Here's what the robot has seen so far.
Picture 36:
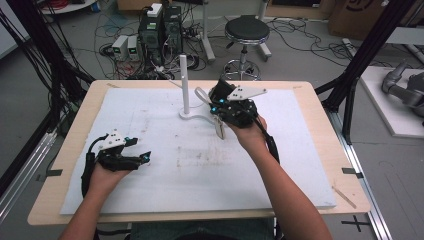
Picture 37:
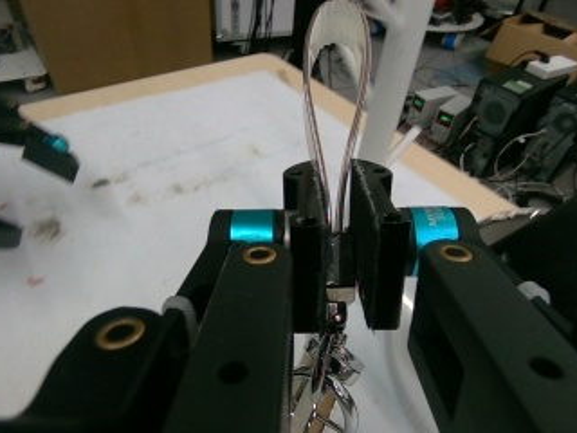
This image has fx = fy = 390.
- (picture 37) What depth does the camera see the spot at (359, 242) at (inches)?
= 4.0
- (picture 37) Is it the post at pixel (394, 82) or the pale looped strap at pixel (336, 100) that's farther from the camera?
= pale looped strap
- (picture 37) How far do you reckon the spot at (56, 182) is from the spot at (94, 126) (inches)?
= 4.0
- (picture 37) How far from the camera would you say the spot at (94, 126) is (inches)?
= 17.7
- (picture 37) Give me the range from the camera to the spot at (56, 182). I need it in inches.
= 14.8
